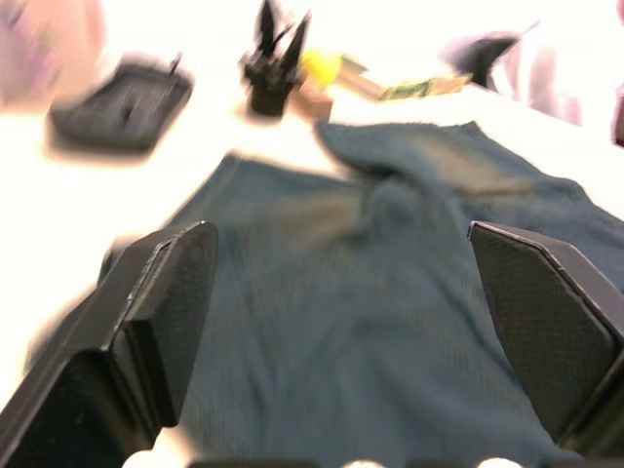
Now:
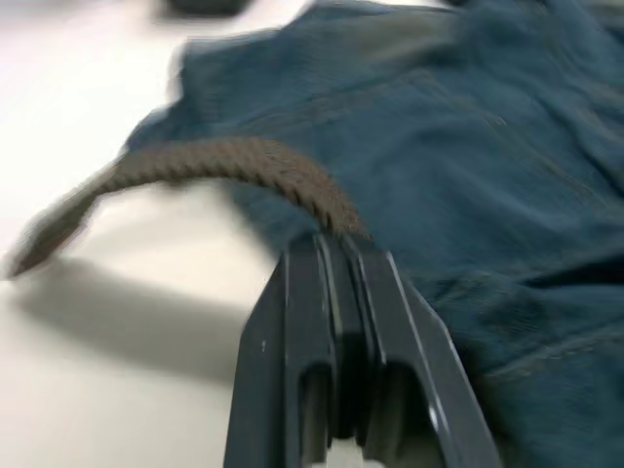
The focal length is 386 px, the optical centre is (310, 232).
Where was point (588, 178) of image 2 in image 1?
[491, 366]
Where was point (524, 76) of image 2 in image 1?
[419, 258]
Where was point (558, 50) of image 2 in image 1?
[436, 231]
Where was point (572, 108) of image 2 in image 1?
[461, 292]
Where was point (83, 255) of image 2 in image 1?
out of view
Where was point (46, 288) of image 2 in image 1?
out of view
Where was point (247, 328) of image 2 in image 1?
on the gripper
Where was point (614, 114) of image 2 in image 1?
[490, 298]
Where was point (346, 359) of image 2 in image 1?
on the gripper
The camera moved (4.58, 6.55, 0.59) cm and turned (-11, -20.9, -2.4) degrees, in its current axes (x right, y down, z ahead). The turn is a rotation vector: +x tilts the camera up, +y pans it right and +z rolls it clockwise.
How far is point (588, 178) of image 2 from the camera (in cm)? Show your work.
Same point in image 1: (491, 366)
Lens distortion: small
Without the rotation = (491, 366) rotated by (11, 20.9, 2.4) degrees = (684, 325)
Parallax in y = 325 - 178 = 147 px
Pixels from centre = 325 - 232 = 93 px
Depth = (focal length * move down - pixels from centre * move ahead) / parallax = (386 * 6.55 - 93 * 0.59) / 147 = (2528.3 - 54.87) / 147 = 2473.43 / 147 = 16.8 cm
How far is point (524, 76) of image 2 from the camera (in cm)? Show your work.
Same point in image 1: (419, 258)
Lens distortion: small
Without the rotation = (419, 258) rotated by (11, 20.9, 2.4) degrees = (599, 189)
Parallax in y = 189 - 76 = 113 px
Pixels from centre = 189 - 232 = -43 px
Depth = (focal length * move down - pixels from centre * move ahead) / parallax = (386 * 6.55 - (-43) * 0.59) / 113 = (2528.3 - (-25.37)) / 113 = 2553.67 / 113 = 22.6 cm
